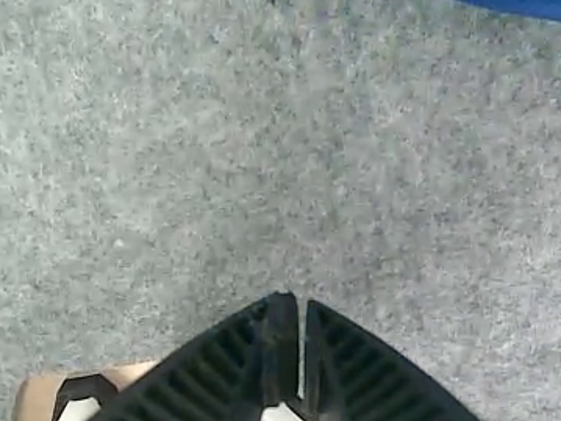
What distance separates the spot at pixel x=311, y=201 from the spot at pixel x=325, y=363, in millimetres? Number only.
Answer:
104
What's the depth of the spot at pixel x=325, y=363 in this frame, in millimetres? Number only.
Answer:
115
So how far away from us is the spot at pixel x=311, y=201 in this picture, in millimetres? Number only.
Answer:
215
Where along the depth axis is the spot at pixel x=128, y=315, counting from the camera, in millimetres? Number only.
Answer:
233
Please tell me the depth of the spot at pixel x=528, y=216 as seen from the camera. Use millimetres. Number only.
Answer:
211
